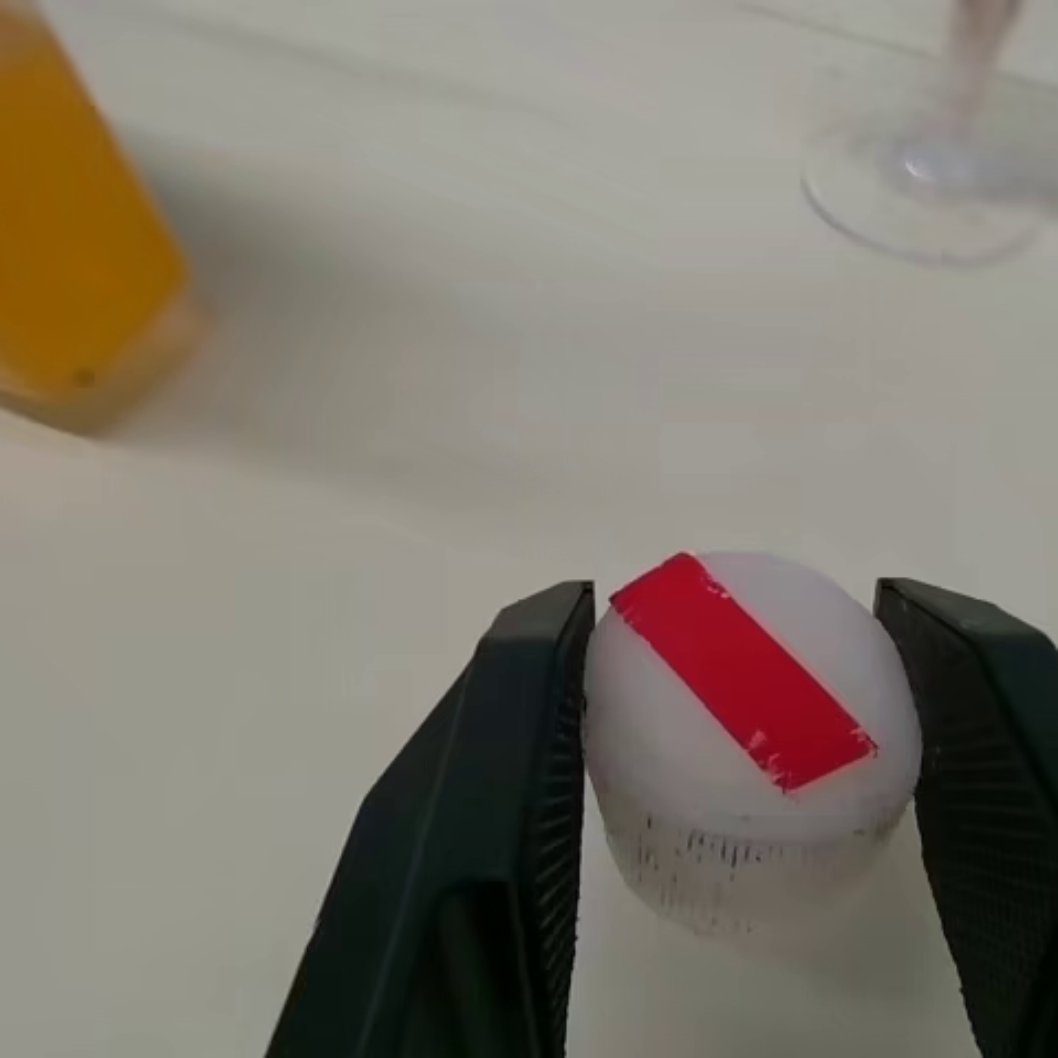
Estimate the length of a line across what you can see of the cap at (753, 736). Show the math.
Physical size ≈ 3.7 cm
Edge pixels: (753, 554), (753, 931)
Size in the image = 931 − 554 = 377 px
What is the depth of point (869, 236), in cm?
25.8
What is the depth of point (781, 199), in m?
0.267
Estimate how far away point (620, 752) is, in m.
0.080
